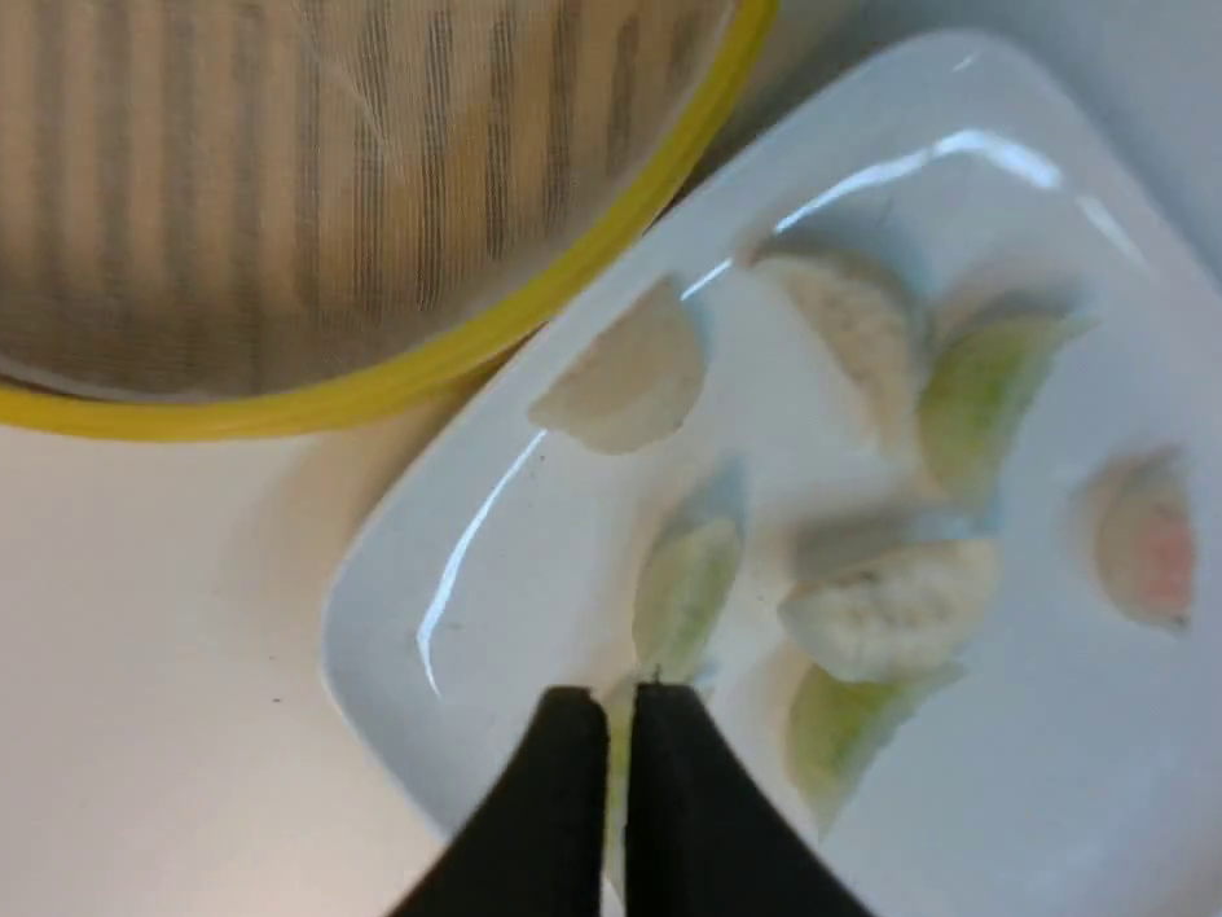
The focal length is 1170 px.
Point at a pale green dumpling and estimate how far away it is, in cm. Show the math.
Location: (989, 373)
Opposite edges: (935, 479), (1028, 315)
Apparent size = √((1028 − 935)² + (479 − 315)²) = 189 px
True size ≈ 4.7 cm
Depth = focal length × true size / apparent size = 1170 × 4.7 / 189 = 29.1 cm
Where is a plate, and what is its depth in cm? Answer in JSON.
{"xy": [1104, 779], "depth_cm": 30.4}
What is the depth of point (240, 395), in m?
0.241
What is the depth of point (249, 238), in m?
0.246
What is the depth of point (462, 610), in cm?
28.1
